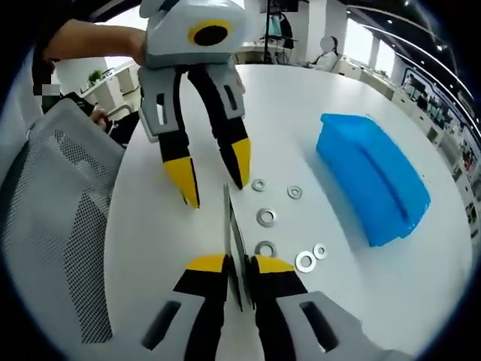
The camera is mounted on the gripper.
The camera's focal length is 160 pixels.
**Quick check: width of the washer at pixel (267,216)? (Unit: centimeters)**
That'd be about 1.8 centimeters.

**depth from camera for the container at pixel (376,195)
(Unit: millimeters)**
Its depth is about 112 millimeters.

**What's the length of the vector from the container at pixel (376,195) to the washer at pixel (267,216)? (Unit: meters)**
Around 0.112 meters, point to point.

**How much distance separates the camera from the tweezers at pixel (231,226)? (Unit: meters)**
Depth: 0.140 meters.

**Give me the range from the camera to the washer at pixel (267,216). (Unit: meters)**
0.146 meters from the camera.

